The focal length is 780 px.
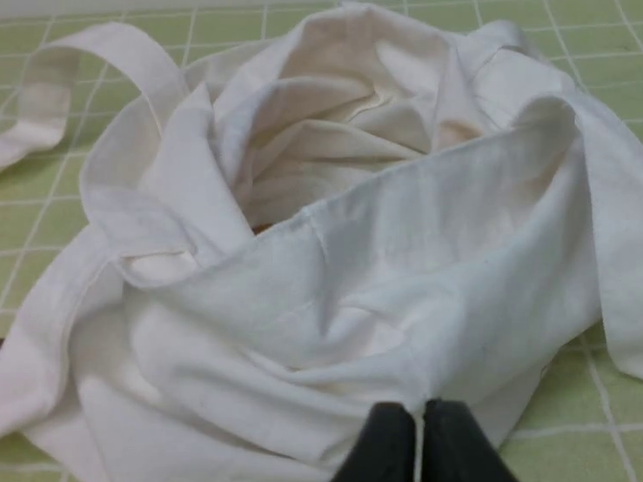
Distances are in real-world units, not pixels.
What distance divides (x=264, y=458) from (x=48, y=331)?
79 millimetres

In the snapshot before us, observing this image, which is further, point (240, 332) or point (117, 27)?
point (117, 27)

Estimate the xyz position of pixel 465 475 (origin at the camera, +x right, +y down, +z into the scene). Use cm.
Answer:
(1.7, 2.7, 9.0)

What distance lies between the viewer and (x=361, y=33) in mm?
348

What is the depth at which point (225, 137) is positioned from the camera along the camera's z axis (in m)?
0.313

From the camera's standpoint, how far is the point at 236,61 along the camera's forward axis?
370 millimetres

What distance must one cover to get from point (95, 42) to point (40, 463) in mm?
177

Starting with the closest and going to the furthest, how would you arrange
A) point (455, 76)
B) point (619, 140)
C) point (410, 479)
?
point (410, 479) < point (619, 140) < point (455, 76)

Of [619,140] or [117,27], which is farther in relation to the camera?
[117,27]

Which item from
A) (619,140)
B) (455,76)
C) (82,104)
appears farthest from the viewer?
(82,104)

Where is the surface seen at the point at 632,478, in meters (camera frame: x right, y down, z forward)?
(0.106, 0.081, 0.257)

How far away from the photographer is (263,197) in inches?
14.08

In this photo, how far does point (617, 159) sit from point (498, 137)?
3.9cm

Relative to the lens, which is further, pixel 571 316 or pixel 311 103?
pixel 311 103

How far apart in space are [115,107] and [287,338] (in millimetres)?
272

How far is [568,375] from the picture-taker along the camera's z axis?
11.49 inches

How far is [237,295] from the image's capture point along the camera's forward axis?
0.743ft

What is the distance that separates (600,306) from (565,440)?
0.162 ft

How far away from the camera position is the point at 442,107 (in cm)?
33.3

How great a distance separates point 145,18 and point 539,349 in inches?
15.44

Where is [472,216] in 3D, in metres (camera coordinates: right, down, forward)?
(0.049, -0.008, 0.252)

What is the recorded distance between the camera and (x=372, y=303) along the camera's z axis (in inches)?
9.32

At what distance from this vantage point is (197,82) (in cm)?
36.0
